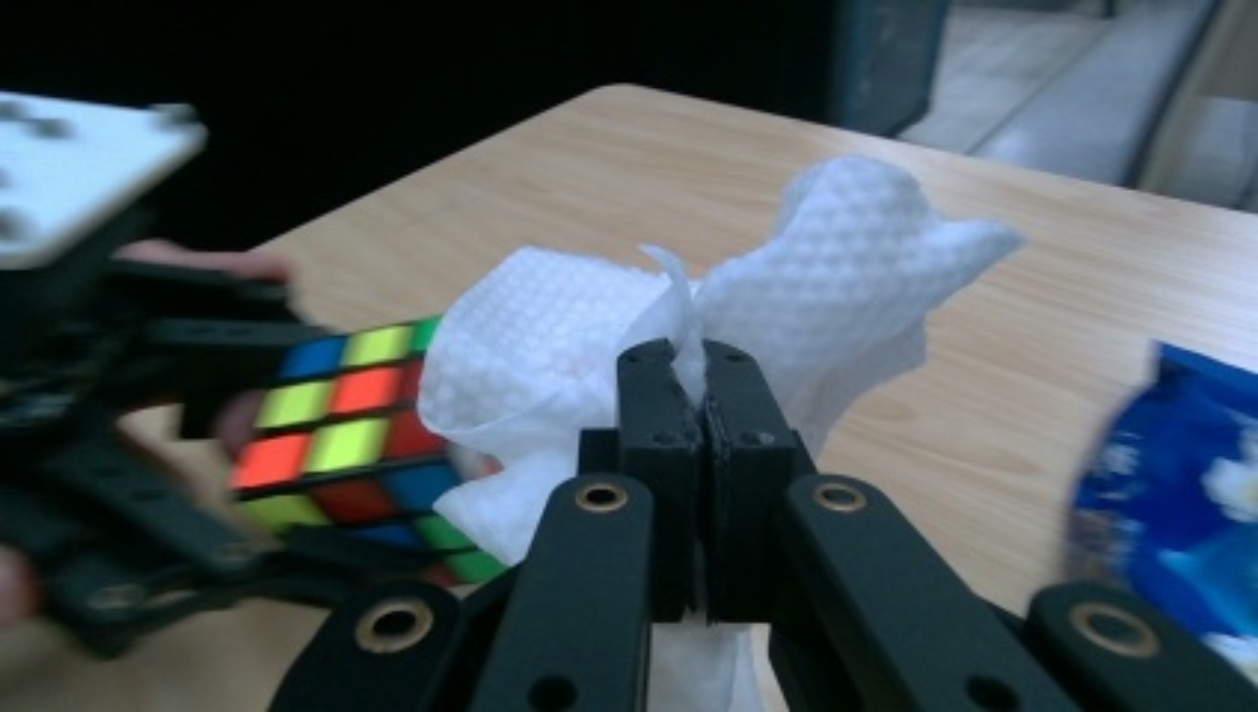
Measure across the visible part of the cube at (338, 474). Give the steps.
True span ≈ 5.2 cm
Endpoints: (237, 500), (450, 447)
Apparent span = √((450 - 237)² + (500 - 447)²) = 219 px
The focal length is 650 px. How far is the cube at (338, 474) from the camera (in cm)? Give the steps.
Depth = focal length · true span / apparent span = 650 · 5.2 / 219 = 15.4 cm
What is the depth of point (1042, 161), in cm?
168.6
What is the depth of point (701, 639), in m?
0.09
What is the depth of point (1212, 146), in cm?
126.1
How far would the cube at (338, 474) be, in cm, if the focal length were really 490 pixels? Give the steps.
Depth = focal length · true span / apparent span = 490 · 5.2 / 219 = 11.6 cm
